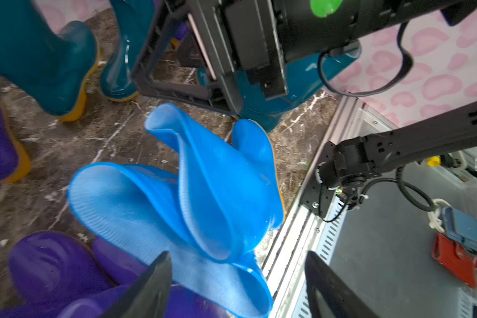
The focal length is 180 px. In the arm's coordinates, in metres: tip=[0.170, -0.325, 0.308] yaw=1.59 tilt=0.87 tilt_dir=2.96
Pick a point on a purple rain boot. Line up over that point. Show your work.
Purple rain boot: at (54, 270)
Where the gripper would land: (205, 241)
Error right in the picture ~ -0.227 m
Error up in the picture ~ -0.035 m
Picture right, in the arm's axes = (cos(yaw), sin(yaw)) = (cos(1.59), sin(1.59)) = (-0.019, 1.000)
Picture up, in the arm's axes = (-sin(yaw), cos(yaw)) = (-1.000, -0.019)
Move = error right * picture right + error up * picture up = -0.227 * (-0.019, 1.000) + (-0.035) * (-1.000, -0.019) = (0.039, -0.226) m
Target = tip + move = (0.170, -0.325) + (0.039, -0.226) = (0.209, -0.551) m
Distance to move = sqrt(0.039**2 + (-0.226)**2) = 0.229 m
Lined up before the move (within 0.02 m)? 0.229 >= 0.02, so no
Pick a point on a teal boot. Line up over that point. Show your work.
Teal boot: at (49, 63)
Where the gripper would land: (205, 241)
Error right in the picture ~ -0.292 m
Error up in the picture ~ 0.274 m
Picture right, in the arm's axes = (cos(yaw), sin(yaw)) = (cos(1.59), sin(1.59)) = (-0.019, 1.000)
Picture up, in the arm's axes = (-sin(yaw), cos(yaw)) = (-1.000, -0.019)
Move = error right * picture right + error up * picture up = -0.292 * (-0.019, 1.000) + 0.274 * (-1.000, -0.019) = (-0.268, -0.297) m
Target = tip + move = (0.170, -0.325) + (-0.268, -0.297) = (-0.098, -0.622) m
Distance to move = sqrt((-0.268)**2 + (-0.297)**2) = 0.400 m
Lined up before the move (within 0.02 m)? 0.400 >= 0.02, so no
